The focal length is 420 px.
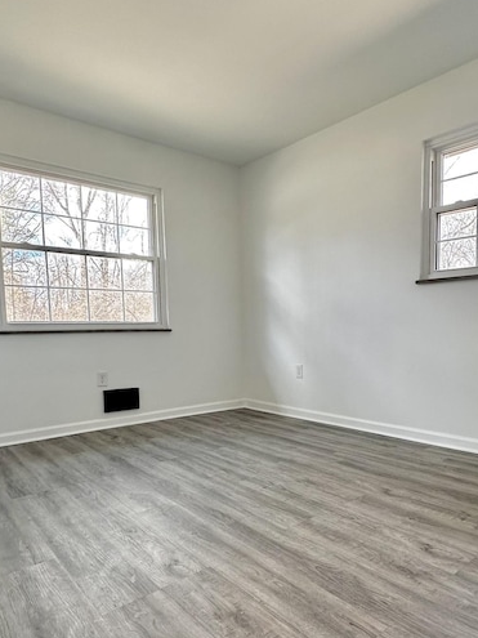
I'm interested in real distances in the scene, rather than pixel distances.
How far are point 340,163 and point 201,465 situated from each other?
2.79m

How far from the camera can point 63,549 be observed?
1718mm

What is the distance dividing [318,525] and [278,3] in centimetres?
271

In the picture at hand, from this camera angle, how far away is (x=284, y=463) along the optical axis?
267 cm

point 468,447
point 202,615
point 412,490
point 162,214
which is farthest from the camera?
point 162,214

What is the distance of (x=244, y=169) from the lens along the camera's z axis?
490 cm

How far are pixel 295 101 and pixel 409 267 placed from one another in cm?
158

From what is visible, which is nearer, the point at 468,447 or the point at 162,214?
the point at 468,447

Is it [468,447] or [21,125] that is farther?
[21,125]

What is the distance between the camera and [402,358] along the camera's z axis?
3.17 metres

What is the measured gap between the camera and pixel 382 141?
341cm

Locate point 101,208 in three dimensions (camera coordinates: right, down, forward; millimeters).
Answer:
(-1194, -955, 4149)

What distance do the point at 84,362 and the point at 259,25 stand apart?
287 centimetres

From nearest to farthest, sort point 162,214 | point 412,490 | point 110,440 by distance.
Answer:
point 412,490, point 110,440, point 162,214

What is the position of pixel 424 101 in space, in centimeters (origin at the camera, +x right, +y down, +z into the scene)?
(138, -157, 311)

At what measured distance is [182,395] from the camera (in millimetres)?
4444

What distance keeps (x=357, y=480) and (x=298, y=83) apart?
279cm

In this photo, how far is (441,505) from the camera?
1.87 m

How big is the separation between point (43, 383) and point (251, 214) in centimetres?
265

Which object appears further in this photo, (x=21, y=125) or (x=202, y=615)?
(x=21, y=125)

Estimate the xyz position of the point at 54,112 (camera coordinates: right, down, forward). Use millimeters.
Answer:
(-1450, -1635, 3904)

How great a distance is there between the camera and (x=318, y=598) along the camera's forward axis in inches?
49.3

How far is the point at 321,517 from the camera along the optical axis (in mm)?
1839
